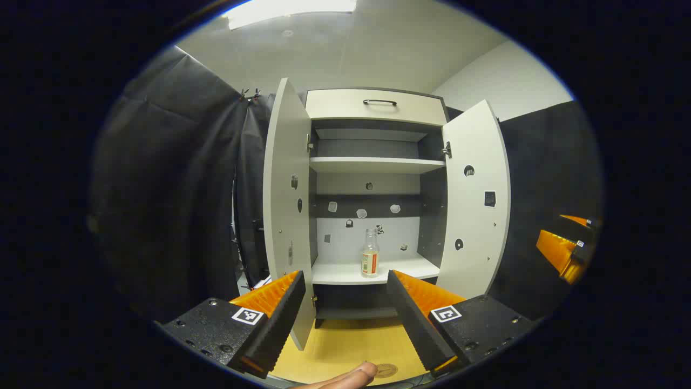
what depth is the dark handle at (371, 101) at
About 19.7 inches
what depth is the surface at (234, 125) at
About 28.0 inches
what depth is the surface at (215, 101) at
About 21.2 inches
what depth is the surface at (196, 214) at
About 21.9 inches
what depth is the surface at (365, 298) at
About 25.2 inches
